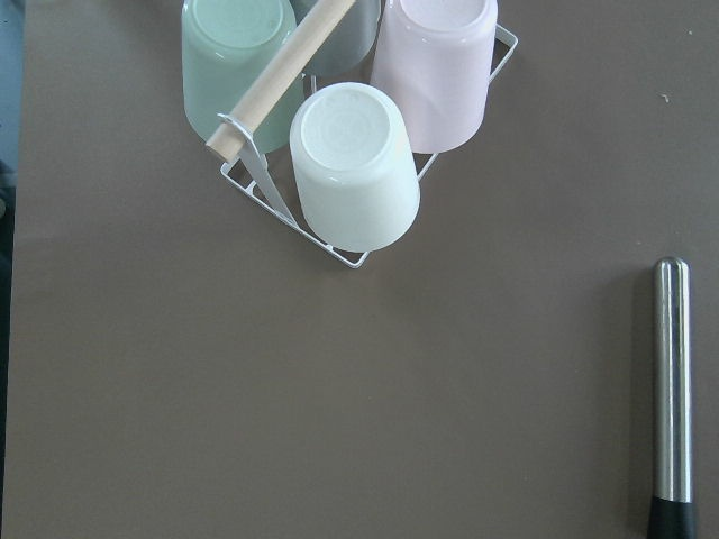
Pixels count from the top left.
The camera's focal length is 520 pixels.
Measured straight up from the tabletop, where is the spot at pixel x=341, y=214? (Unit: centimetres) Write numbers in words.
Thirteen centimetres
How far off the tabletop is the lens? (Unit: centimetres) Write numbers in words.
Forty centimetres
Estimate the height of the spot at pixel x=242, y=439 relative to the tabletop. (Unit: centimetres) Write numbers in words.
Zero centimetres
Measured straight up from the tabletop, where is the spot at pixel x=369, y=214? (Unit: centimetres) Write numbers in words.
Thirteen centimetres
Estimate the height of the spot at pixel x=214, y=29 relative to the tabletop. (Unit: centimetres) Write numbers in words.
Seventeen centimetres
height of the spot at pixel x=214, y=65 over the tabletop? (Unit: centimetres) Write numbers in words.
Sixteen centimetres
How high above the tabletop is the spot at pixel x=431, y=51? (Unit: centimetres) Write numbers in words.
Sixteen centimetres
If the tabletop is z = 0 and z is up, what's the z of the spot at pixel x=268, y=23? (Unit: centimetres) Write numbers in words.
Sixteen centimetres
